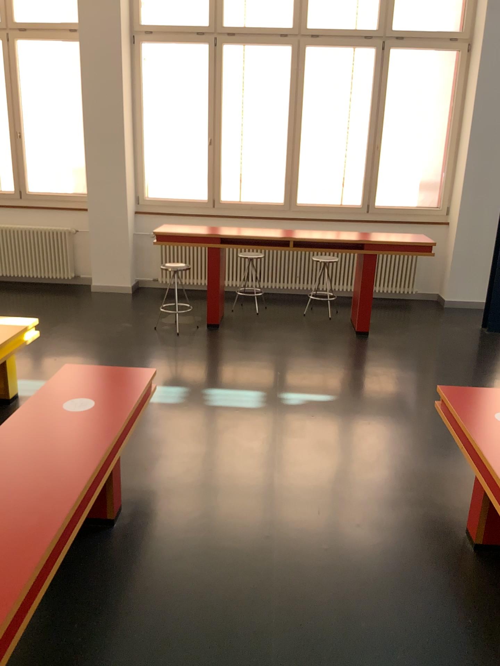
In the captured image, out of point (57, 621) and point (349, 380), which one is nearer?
point (57, 621)

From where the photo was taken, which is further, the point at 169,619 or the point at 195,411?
the point at 195,411

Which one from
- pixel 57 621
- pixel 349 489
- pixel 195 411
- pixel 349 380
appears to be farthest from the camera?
pixel 349 380

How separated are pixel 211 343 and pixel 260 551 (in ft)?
8.72

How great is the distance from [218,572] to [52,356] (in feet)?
9.24

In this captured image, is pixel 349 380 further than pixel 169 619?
Yes

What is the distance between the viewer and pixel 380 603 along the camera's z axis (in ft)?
6.83

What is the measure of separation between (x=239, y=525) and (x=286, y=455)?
2.21 ft

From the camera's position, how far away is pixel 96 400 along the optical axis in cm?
262

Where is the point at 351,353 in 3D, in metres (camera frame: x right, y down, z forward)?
(0.85, 0.23, 4.64)

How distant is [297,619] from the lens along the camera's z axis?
1.99m

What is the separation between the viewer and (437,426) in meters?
3.44

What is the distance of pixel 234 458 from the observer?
3.04 m

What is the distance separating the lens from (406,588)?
7.09 feet

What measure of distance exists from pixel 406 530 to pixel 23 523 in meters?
1.61

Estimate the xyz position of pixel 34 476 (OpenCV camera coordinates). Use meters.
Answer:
(-0.77, 0.54, 1.99)

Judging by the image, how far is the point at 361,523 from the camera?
8.31ft

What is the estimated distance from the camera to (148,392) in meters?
2.87

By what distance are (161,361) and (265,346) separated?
3.05 feet

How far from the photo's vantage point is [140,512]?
2.53m

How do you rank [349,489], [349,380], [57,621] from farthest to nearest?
1. [349,380]
2. [349,489]
3. [57,621]

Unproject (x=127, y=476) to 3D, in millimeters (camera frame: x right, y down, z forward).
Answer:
(-608, 754, 2797)

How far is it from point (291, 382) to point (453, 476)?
1.43 metres
